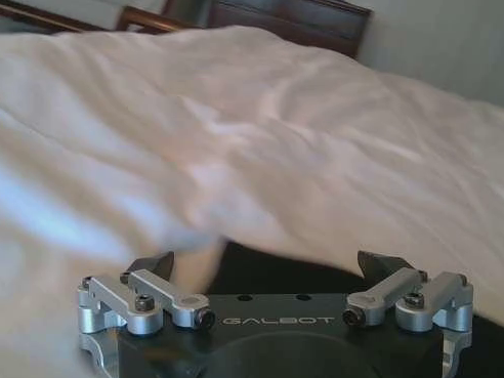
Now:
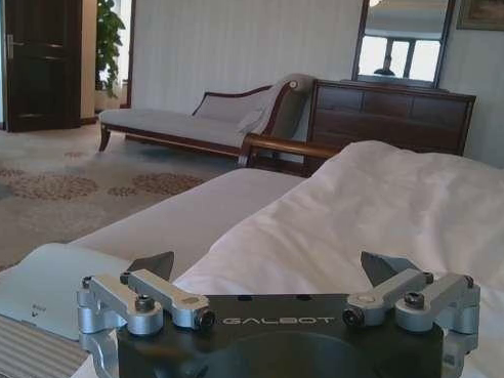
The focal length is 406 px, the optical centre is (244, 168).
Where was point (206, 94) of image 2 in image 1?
out of view
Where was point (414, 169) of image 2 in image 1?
[293, 55]
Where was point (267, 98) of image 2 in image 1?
out of view
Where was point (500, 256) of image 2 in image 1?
[346, 117]
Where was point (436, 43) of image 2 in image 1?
out of view
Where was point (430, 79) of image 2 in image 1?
out of view
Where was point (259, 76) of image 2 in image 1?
out of view
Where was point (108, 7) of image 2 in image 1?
out of view
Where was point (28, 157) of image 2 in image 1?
out of view
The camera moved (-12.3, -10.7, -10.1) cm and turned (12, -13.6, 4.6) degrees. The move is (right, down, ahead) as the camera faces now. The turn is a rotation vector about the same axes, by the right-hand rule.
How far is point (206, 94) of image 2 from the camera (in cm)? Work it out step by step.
In image 1: out of view, so can't triangulate
Depth by eye ~ 392.5 cm
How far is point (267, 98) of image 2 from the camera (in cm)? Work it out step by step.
In image 1: out of view, so can't triangulate
Depth by eye ~ 314.4 cm
